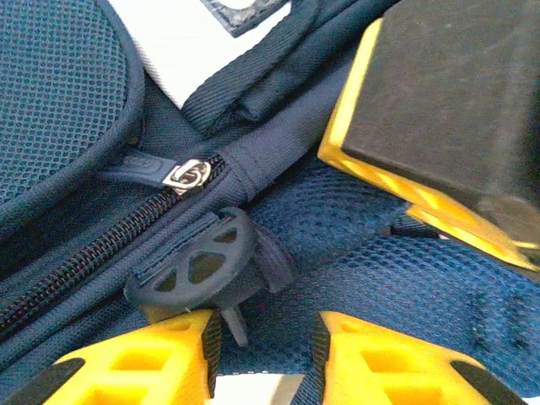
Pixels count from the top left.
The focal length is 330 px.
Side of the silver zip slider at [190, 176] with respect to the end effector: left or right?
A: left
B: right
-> A
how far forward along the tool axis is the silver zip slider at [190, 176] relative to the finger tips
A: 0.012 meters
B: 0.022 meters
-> B
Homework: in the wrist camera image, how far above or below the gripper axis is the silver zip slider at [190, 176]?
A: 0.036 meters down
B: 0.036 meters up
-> B
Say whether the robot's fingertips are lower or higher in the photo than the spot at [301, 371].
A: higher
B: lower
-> A
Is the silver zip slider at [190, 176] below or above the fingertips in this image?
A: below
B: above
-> B
